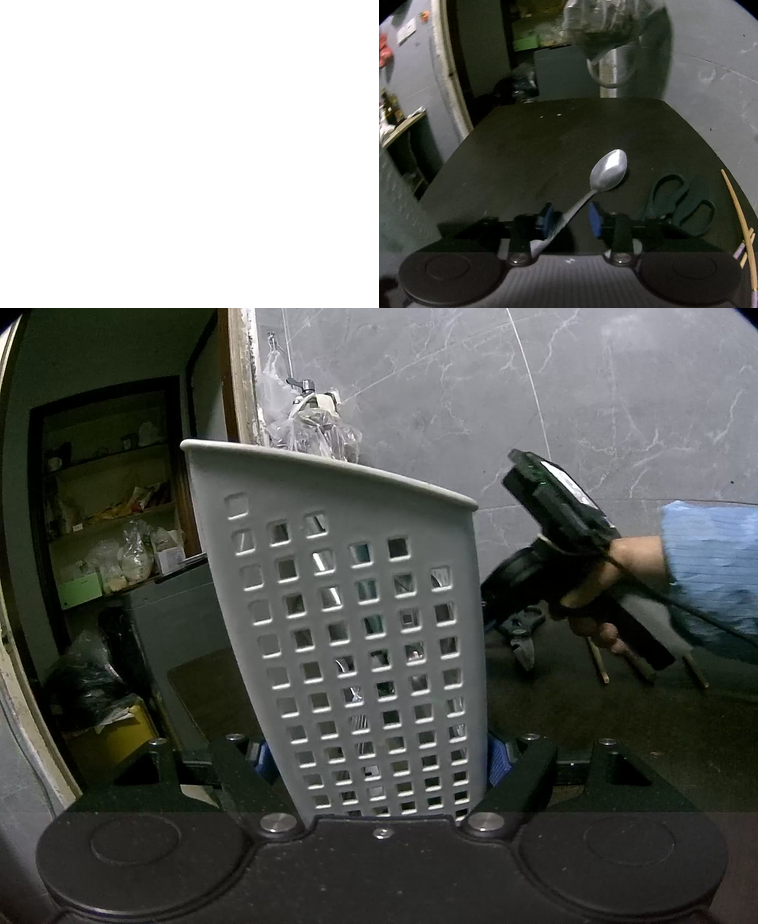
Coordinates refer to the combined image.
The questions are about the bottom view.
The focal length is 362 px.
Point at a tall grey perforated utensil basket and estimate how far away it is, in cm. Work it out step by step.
Location: (359, 616)
Endpoints: (228, 634), (482, 620)
Size in pixels = sqrt((482 - 228)^2 + (634 - 620)^2) = 254 px
Actual size: about 6.7 cm
Distance from the camera = focal length * actual size / size in pixels = 362 * 6.7 / 254 = 9.5 cm
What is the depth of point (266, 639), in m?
0.091
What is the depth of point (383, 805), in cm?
10.6
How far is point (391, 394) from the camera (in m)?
0.589
